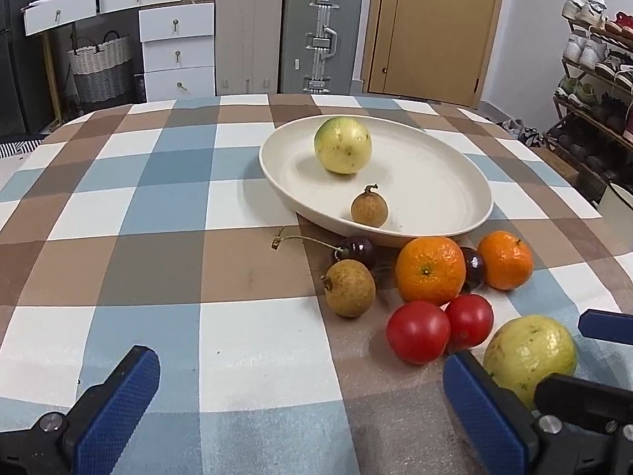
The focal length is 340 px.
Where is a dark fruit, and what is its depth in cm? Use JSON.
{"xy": [354, 247], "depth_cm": 25.0}
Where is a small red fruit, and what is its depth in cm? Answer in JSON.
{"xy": [419, 330], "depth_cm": 19.3}
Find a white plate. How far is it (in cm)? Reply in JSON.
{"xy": [434, 192], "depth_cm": 36.4}
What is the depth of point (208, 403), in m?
0.18
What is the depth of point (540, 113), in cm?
193.0
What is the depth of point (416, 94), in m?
2.50
